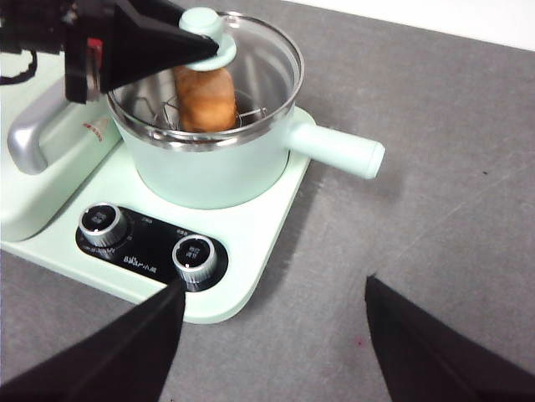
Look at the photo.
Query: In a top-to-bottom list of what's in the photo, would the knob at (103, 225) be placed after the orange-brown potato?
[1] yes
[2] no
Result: [1] yes
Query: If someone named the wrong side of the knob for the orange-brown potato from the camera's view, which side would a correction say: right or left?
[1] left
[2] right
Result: [2] right
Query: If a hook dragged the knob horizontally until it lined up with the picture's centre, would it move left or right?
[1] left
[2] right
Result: [2] right
